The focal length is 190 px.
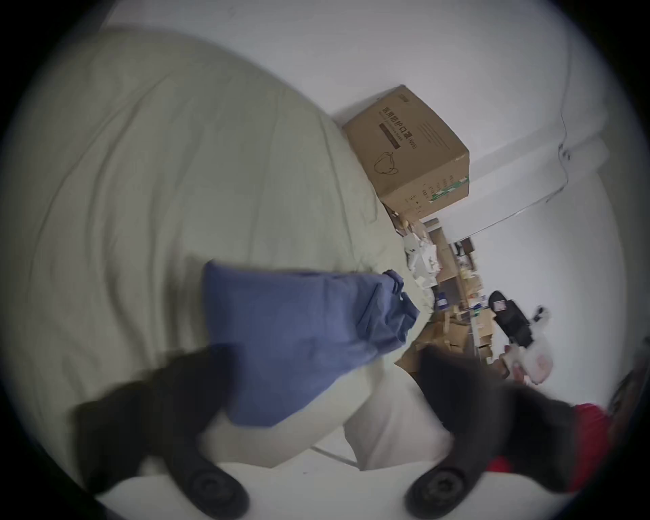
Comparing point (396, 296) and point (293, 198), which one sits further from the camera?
point (396, 296)

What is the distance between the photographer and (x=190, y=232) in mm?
159

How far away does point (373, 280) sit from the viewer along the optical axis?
1.147 feet

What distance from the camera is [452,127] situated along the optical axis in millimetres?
1092

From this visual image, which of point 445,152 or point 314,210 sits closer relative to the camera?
point 314,210

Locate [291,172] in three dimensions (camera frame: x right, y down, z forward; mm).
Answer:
(-65, -170, 342)

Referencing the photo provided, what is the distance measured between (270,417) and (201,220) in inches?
8.40

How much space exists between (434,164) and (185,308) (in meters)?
0.95

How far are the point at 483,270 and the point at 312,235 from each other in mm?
3317

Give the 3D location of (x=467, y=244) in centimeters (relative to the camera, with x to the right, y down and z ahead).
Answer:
(226.0, -26.3, 251.8)

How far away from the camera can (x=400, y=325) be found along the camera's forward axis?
0.38 meters

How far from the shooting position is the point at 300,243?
28.5 cm

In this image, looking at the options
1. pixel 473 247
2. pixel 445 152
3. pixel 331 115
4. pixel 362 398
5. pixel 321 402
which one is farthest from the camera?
pixel 473 247

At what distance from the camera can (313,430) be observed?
0.18m

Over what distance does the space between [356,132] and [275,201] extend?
3.248 ft

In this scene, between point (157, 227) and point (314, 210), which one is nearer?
point (157, 227)

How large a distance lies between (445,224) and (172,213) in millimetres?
3287

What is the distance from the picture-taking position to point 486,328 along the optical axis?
2201mm

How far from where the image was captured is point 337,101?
842 mm

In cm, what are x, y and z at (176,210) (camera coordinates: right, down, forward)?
(-15.0, -5.1, 15.2)

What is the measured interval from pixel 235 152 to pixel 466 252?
328.7 cm

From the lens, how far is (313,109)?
722 millimetres

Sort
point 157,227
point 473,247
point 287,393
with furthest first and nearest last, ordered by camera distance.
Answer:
point 473,247, point 287,393, point 157,227
